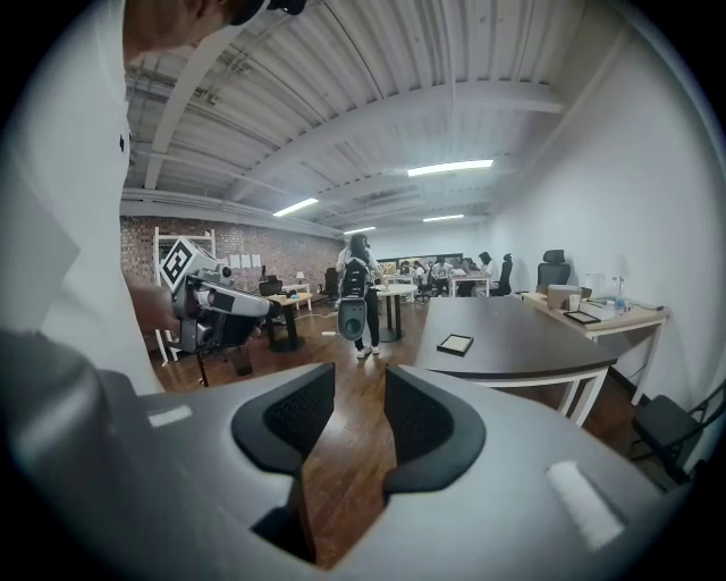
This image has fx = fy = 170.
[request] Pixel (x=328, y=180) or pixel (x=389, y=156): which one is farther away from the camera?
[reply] pixel (x=328, y=180)
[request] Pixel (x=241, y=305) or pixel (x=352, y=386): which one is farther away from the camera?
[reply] pixel (x=352, y=386)
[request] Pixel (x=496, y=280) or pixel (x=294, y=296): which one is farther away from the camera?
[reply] pixel (x=496, y=280)
